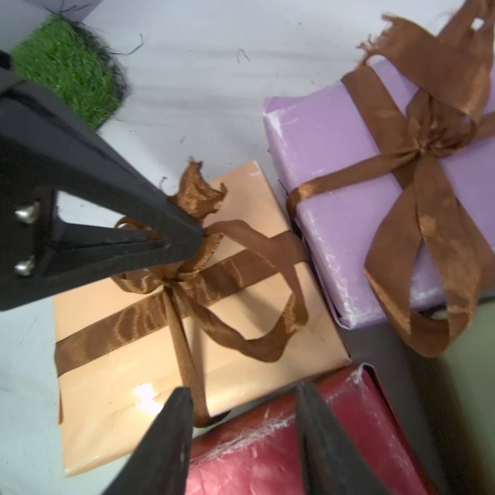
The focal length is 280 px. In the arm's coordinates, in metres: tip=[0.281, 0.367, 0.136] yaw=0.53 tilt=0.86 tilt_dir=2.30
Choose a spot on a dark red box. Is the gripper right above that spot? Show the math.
Dark red box: at (244, 456)
Where the gripper would land: (265, 387)
Offset right in the picture ~ -0.009 m
Offset up in the picture ~ -0.026 m
Picture right, in the arm's axes = (cos(yaw), sin(yaw)) = (cos(0.53), sin(0.53)) = (0.863, 0.506)
Picture up, in the arm's axes = (-sin(yaw), cos(yaw)) = (-0.506, 0.863)
Move = offset right * picture right + offset up * picture up = -0.009 * (0.863, 0.506) + (-0.026) * (-0.506, 0.863) = (0.005, -0.027) m
Target = tip + move = (0.281, 0.367) + (0.005, -0.027) = (0.286, 0.340) m
Length of the move = sqrt(0.005**2 + (-0.027)**2) = 0.027 m
Lined up (within 0.02 m)? 0.027 >= 0.02, so no
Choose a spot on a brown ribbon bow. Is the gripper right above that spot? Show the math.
Brown ribbon bow: at (445, 62)
Where the gripper would land: (265, 387)
Offset right in the picture ~ 0.102 m
Offset up in the picture ~ 0.146 m
Picture right, in the arm's axes = (cos(yaw), sin(yaw)) = (cos(0.53), sin(0.53)) = (0.863, 0.506)
Picture up, in the arm's axes = (-sin(yaw), cos(yaw)) = (-0.506, 0.863)
Move = offset right * picture right + offset up * picture up = 0.102 * (0.863, 0.506) + 0.146 * (-0.506, 0.863) = (0.014, 0.178) m
Target = tip + move = (0.281, 0.367) + (0.014, 0.178) = (0.295, 0.545) m
Length of the move = sqrt(0.014**2 + 0.178**2) = 0.179 m
Lined up (within 0.02 m)? 0.179 >= 0.02, so no
